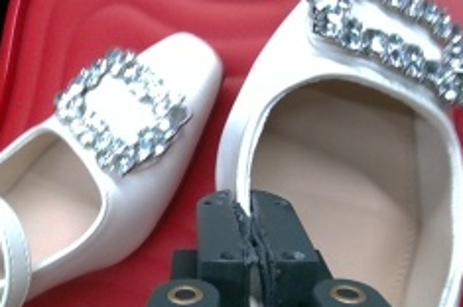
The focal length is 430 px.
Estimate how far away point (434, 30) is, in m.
0.137
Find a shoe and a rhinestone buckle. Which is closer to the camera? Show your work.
Shoe: pixel (71, 193), depth ~ 20.5 cm
Rhinestone buckle: pixel (125, 152), depth ~ 16.7 cm
Compare the depths: 16.7 < 20.5
Closer to the camera: rhinestone buckle
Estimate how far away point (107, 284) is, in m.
0.208
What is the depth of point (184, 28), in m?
0.210
